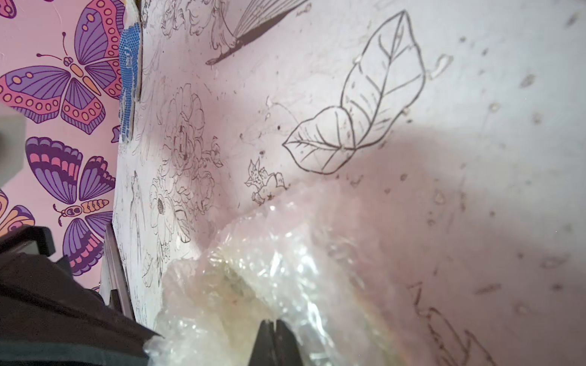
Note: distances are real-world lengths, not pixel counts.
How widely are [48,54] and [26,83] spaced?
0.066 meters

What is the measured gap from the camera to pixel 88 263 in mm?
604

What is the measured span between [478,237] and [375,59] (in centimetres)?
6.2

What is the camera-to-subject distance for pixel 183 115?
0.231 metres

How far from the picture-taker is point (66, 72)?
18.76 inches

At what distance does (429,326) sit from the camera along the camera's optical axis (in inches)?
2.98

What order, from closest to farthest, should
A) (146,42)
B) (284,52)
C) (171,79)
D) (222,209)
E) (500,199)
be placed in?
1. (500,199)
2. (284,52)
3. (222,209)
4. (171,79)
5. (146,42)

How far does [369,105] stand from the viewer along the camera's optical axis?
94 millimetres

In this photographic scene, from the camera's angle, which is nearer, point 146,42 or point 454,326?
point 454,326

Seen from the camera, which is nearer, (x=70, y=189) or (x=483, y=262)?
(x=483, y=262)

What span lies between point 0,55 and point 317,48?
62.8cm

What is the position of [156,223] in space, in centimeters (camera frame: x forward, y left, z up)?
(28.3, 16.0, -4.4)

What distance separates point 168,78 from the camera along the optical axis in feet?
0.885

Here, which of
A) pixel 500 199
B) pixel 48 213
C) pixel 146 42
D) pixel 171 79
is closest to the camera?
pixel 500 199

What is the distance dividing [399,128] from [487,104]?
0.022m

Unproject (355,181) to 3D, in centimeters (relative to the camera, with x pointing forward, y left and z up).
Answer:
(9.6, -2.3, 0.1)

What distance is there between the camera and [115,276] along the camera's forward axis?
46.8 centimetres

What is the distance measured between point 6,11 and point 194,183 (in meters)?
0.533

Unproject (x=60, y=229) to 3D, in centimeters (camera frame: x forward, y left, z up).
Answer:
(54.3, 54.1, -10.1)

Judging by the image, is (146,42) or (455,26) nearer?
(455,26)

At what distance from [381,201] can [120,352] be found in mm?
121

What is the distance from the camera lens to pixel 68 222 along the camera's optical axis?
1.812ft

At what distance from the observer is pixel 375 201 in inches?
3.55
